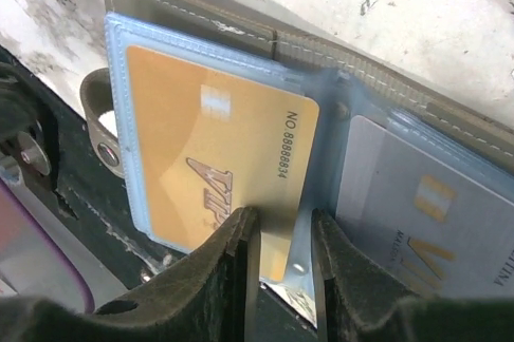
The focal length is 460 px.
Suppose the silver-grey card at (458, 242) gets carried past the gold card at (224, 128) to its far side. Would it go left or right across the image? Left.
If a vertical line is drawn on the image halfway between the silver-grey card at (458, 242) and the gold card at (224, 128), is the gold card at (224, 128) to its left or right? Left.
